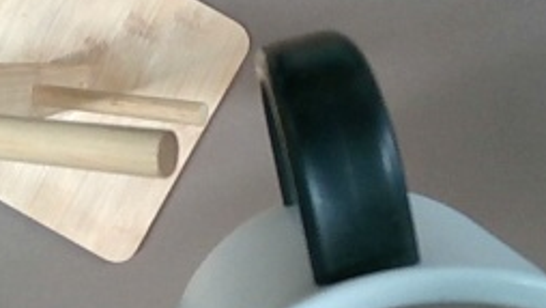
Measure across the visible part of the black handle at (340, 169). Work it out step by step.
Physical size ≈ 3.8 cm
Edges: (307, 34), (366, 275)
Size in pixels = √((366 − 307)² + (275 − 34)²) = 248 px
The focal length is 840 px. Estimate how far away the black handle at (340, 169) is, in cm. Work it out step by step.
Distance from the camera = focal length × physical size / size in pixels = 840 × 3.8 / 248 = 12.9 cm
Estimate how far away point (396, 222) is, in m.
0.118
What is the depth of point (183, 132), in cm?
49.6
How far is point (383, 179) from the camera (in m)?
0.117
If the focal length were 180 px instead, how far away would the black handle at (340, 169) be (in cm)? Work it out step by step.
Distance from the camera = focal length × physical size / size in pixels = 180 × 3.8 / 248 = 2.8 cm
